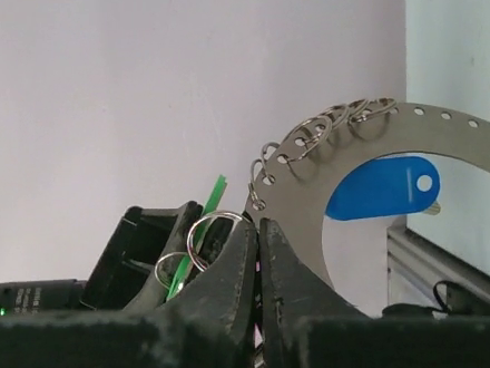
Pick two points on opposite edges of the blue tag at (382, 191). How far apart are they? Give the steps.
Real span ≈ 2.3 cm
Endpoints: (378, 159), (385, 216)
Span in pixels = √((385 - 378)² + (216 - 159)²) = 57 px
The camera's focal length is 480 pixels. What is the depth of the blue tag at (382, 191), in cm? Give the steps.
Distance from the camera = focal length × real span / span in pixels = 480 × 2.3 / 57 = 19.4 cm
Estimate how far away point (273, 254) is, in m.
0.109
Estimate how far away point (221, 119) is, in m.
0.751
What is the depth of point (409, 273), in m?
0.745
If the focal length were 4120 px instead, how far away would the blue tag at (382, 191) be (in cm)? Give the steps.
Distance from the camera = focal length × real span / span in pixels = 4120 × 2.3 / 57 = 166.2 cm
